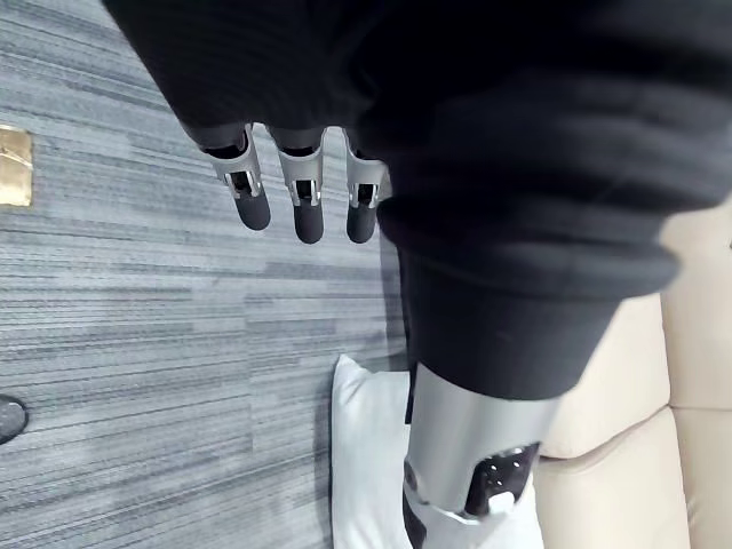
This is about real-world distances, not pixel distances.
For the log: distance between the spot at pixel (81, 72) and the spot at pixel (379, 285)? Roughly is fine. Answer: About 620 mm
Give the depth of the spot at pixel (40, 313) relative to the camera. Roughly is fine. Answer: About 468 mm
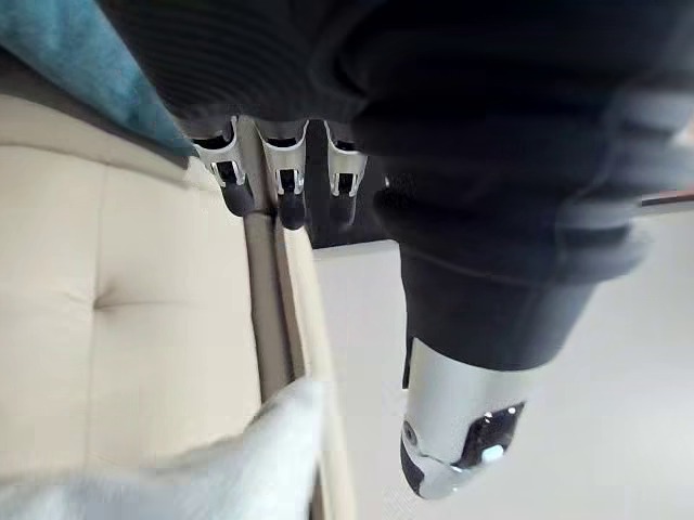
For the log: distance between the spot at pixel (464, 379) and the spot at pixel (576, 132)? Roughly is fine. Answer: About 64 mm
Give the depth of the spot at pixel (440, 206) relative to the camera. Roughly is fine. Answer: About 61 mm
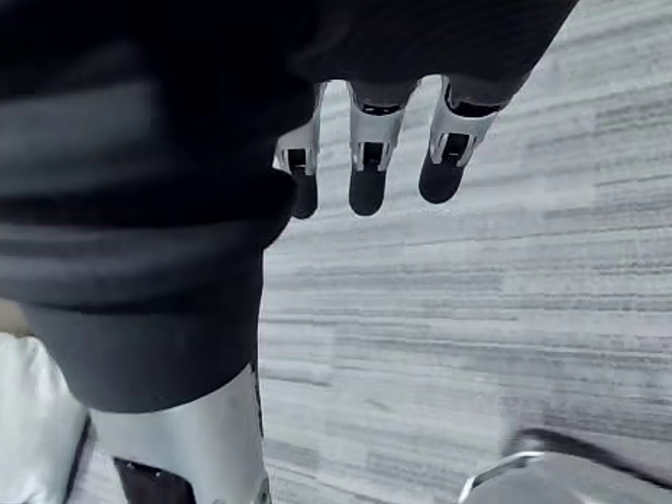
For the log: distance between the spot at pixel (456, 6) and the spot at pixel (546, 206)? Roughly is fine. Answer: About 629 mm
Give the depth of the spot at pixel (18, 438) relative to the camera. Roughly is fine. Answer: About 858 mm
